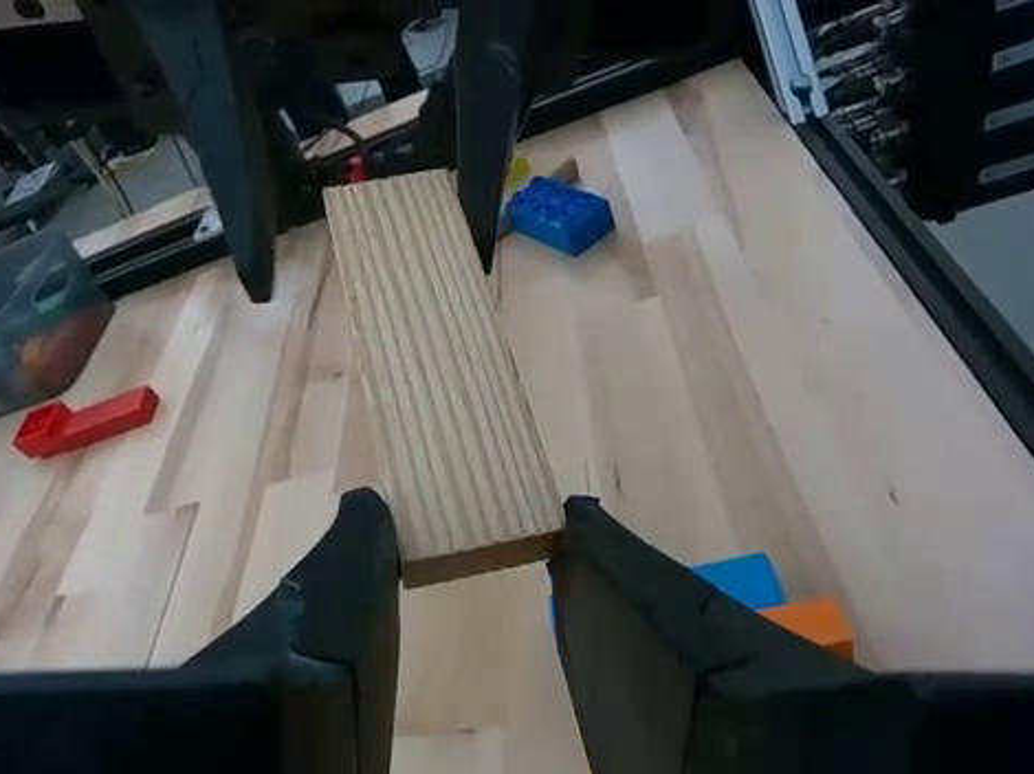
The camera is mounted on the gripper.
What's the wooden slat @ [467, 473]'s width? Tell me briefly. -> The wooden slat @ [467, 473]: about 23 mm.
